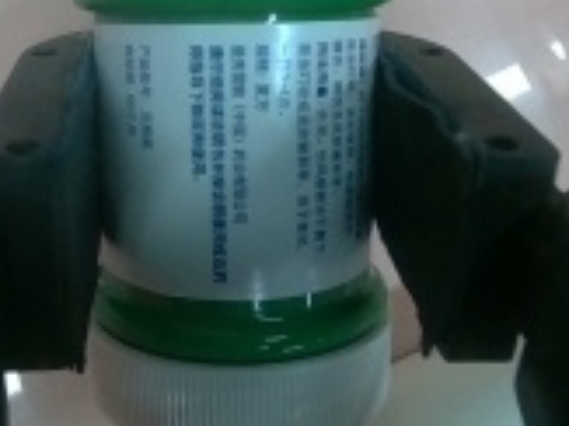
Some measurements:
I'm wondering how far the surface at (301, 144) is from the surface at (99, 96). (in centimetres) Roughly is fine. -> 3 cm.
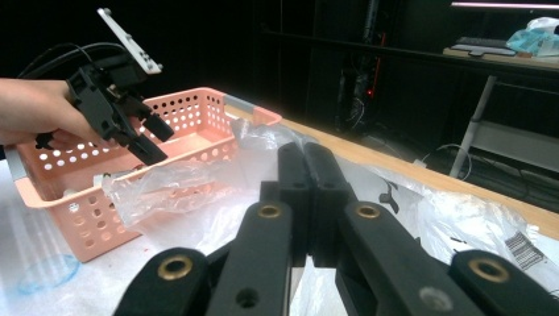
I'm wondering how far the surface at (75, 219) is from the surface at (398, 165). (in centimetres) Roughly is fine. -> 45 cm.
